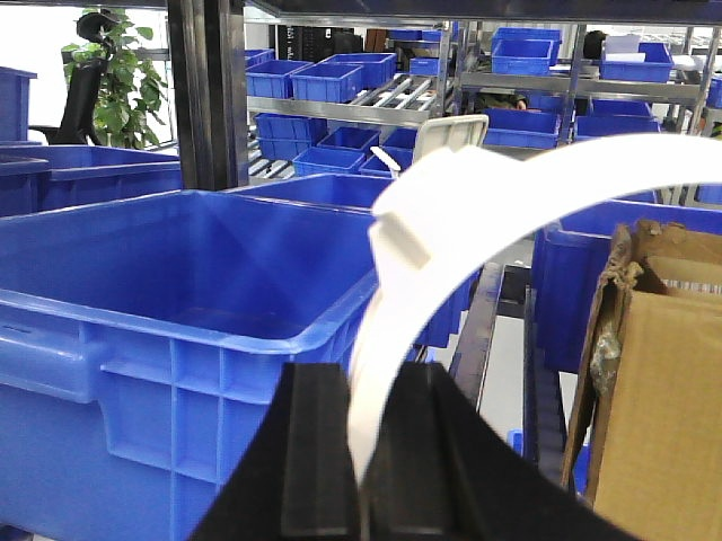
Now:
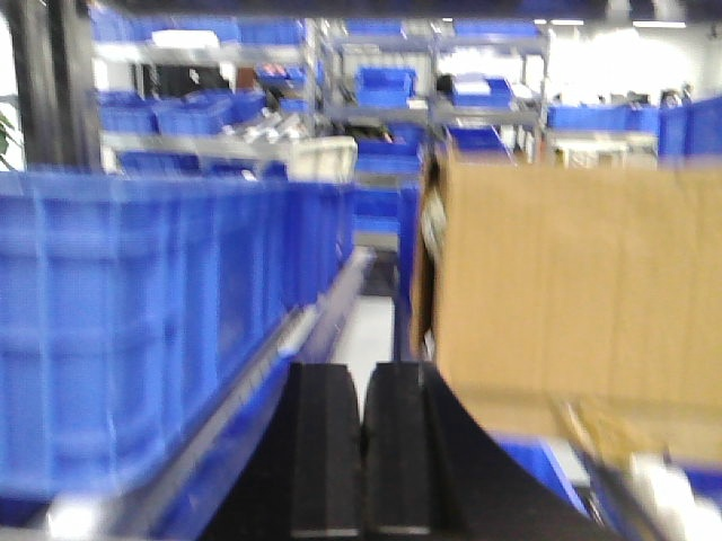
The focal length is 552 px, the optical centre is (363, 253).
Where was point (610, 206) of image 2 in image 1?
out of view
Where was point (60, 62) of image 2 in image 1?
[213, 60]
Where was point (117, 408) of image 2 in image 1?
hidden
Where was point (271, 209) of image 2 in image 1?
hidden
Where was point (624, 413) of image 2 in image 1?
out of view
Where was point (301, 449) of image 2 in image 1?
on the gripper
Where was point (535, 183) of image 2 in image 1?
out of view
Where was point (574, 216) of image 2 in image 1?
out of view
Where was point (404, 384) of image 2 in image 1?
on the gripper
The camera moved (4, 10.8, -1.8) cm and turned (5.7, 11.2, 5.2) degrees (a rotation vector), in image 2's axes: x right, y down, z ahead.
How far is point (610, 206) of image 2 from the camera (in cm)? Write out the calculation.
In image 1: out of view, so can't triangulate
Estimated depth ≈ 35.4 cm
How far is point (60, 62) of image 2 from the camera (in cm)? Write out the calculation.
In image 1: (213, 60)
Lens distortion: small
Corrected for the turn = (213, 60) rotated by (-5.7, -11.2, -5.2) degrees = (80, 127)
Disparity in y = 127 - 62 = 65 px
Pixels from centre = 127 - 253 = -126 px
Depth = (focal length * move down - pixels from centre * move ahead) / disparity = (552 * 10.8 - (-126) * (-1.8)) / 65 = (5961.6 - 226.8) / 65 = 5734.8 / 65 = 88.2 cm
